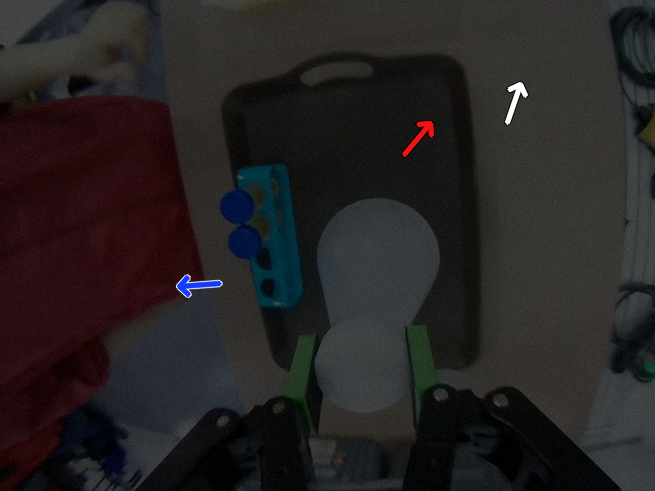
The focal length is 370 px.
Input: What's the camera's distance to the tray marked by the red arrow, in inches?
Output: Close to 15.7in.
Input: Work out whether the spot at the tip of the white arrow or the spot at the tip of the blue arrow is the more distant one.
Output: The spot at the tip of the blue arrow is further.
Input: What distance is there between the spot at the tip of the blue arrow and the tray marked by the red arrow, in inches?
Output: Around 17.9in.
